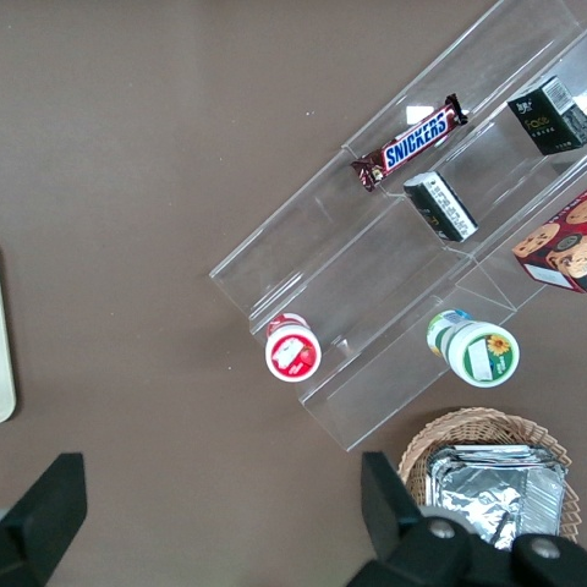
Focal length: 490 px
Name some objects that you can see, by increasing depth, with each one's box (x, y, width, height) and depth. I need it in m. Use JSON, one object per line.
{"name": "white green round container", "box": [427, 309, 93, 79], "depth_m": 0.376}
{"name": "chocolate candy bar", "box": [404, 172, 73, 70], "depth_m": 0.435}
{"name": "white red round container", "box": [265, 313, 57, 70], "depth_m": 0.445}
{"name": "chocolate candy bar", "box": [351, 94, 116, 98], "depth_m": 0.517}
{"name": "wicker basket", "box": [399, 408, 182, 134], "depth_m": 0.639}

